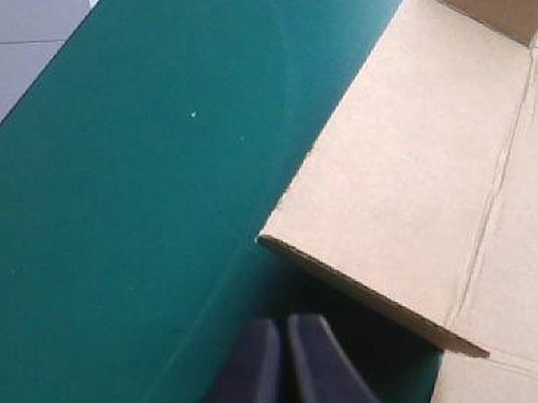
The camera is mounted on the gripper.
* **the box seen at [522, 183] horizontal side vs hand:** right
* **the box range from camera:** 16 inches
